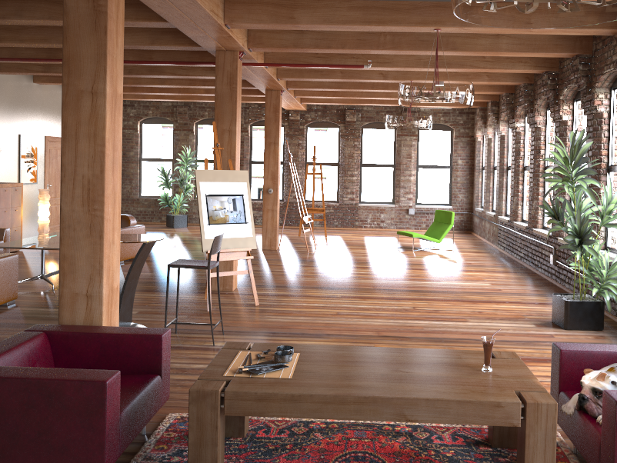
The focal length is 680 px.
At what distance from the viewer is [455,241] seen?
15431mm

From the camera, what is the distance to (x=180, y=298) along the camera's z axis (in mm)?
8408

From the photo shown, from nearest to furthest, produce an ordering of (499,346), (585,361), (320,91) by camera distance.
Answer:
(585,361) → (499,346) → (320,91)

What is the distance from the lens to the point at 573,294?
729 cm

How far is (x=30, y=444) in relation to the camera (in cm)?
337

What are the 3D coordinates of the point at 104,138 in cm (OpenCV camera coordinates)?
(-129, -59, 434)

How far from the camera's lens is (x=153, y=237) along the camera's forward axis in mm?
6606

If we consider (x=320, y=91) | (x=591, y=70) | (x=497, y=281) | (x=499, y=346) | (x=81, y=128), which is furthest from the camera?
(x=320, y=91)

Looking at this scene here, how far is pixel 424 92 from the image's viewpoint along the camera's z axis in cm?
679

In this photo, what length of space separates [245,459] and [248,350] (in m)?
0.59

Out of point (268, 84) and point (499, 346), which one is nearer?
point (499, 346)

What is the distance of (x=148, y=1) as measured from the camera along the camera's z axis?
610 cm

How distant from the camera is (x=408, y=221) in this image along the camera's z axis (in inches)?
701

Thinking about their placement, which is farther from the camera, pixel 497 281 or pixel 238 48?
pixel 497 281

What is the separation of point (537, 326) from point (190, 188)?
11854 millimetres

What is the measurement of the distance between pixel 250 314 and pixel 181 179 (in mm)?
10237

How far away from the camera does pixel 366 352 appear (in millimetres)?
4037

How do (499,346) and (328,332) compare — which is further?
(328,332)

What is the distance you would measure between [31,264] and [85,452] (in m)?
8.14

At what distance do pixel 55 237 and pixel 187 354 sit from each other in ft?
14.9

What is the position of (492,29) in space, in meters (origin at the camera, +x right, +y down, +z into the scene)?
(1.94, -2.12, 6.97)

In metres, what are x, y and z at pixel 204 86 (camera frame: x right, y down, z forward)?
(-2.01, -2.80, 13.09)

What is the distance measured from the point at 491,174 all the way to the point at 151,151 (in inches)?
352
